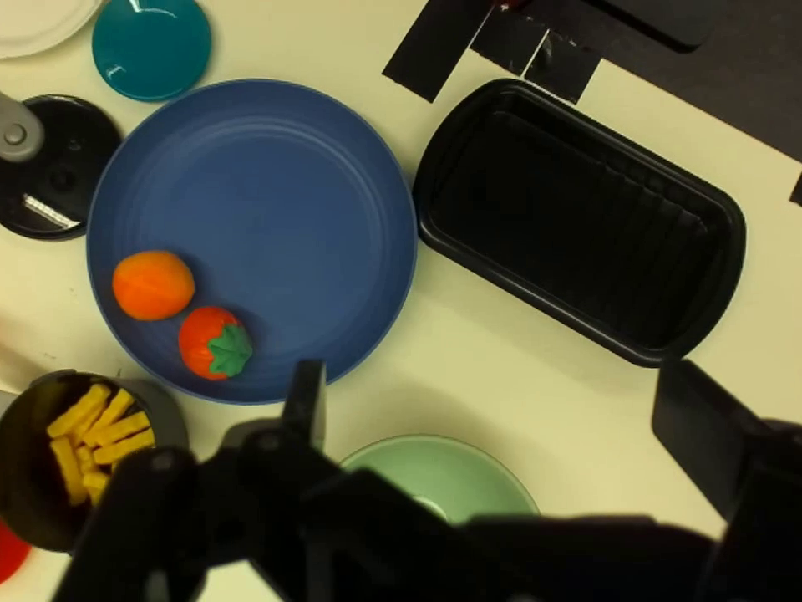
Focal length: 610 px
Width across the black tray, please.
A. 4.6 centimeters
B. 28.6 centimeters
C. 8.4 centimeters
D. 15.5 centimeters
D. 15.5 centimeters
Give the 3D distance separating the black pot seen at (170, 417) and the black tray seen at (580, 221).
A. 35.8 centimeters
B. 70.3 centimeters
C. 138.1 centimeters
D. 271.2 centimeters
A. 35.8 centimeters
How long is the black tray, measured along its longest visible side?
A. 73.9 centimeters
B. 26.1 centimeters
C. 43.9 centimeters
B. 26.1 centimeters
